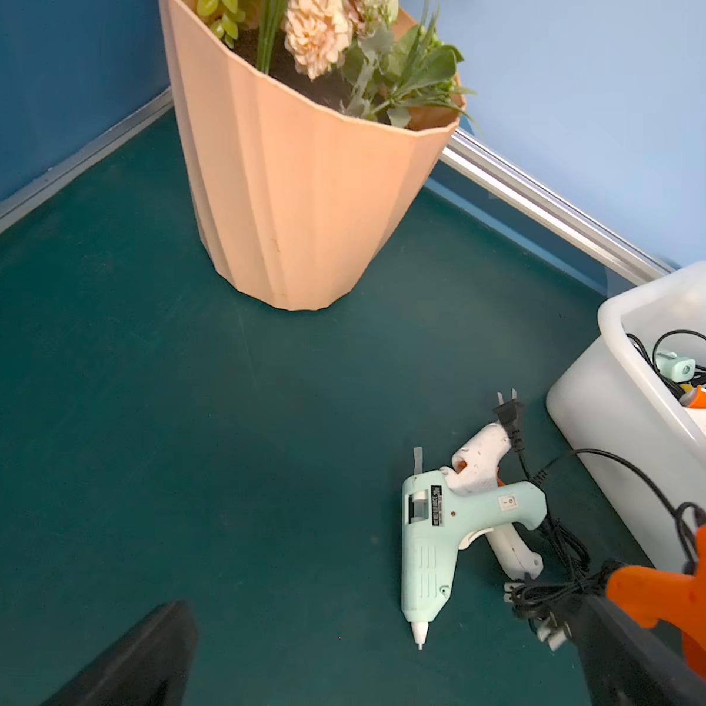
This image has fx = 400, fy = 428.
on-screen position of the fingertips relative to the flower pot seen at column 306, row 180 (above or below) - Below.
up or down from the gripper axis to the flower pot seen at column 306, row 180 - Up.
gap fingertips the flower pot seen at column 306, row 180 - 8.4 inches.
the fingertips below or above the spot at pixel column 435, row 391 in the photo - Below.
